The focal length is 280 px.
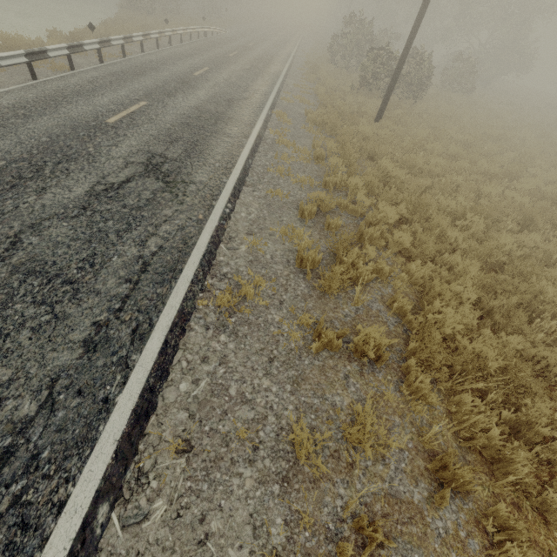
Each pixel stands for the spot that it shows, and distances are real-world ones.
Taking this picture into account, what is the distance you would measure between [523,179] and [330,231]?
8789 mm

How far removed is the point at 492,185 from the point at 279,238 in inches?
285

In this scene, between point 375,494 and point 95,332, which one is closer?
point 375,494

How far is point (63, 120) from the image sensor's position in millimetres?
6988

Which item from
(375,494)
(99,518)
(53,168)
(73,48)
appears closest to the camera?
(99,518)

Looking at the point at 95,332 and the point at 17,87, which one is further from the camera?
the point at 17,87

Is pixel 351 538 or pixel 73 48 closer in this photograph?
pixel 351 538

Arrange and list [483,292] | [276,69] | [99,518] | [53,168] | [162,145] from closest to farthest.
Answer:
[99,518]
[483,292]
[53,168]
[162,145]
[276,69]

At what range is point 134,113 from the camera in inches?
318

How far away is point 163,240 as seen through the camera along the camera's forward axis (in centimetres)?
456

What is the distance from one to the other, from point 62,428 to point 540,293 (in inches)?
292

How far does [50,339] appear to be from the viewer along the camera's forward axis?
10.1ft

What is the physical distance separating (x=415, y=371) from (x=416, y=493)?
134 cm

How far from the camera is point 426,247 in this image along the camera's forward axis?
5773 mm

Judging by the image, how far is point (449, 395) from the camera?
3797 millimetres

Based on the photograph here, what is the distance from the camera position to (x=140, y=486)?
248cm

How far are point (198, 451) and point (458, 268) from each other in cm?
511

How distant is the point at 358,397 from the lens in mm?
3434

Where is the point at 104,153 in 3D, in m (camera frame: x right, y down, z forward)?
(-3.84, -2.75, 6.12)

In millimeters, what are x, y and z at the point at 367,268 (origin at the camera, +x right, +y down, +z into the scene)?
(1550, -174, 4840)

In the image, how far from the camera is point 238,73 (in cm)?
1453
